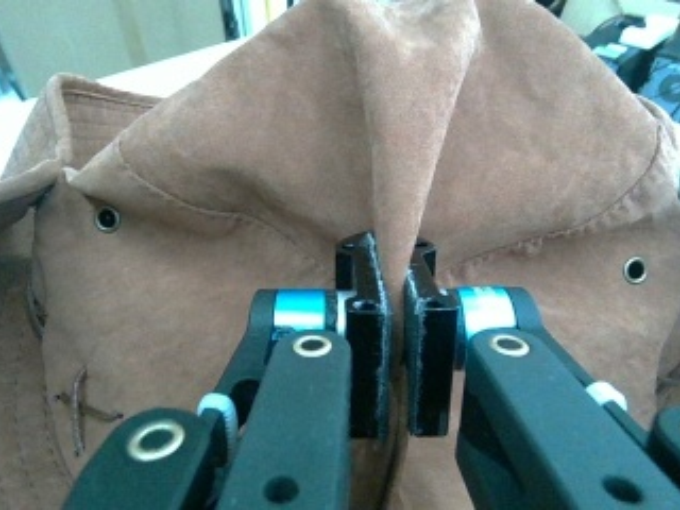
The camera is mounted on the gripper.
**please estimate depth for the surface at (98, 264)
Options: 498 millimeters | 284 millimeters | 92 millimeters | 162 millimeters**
162 millimeters

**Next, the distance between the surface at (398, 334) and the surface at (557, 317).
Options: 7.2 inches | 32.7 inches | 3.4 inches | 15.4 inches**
3.4 inches

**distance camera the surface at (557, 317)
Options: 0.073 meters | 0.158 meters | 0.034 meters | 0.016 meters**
0.158 meters

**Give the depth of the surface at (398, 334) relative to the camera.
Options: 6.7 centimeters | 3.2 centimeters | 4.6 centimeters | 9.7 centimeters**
9.7 centimeters

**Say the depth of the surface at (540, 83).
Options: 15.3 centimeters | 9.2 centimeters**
15.3 centimeters

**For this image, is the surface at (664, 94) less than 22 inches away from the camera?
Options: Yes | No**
No

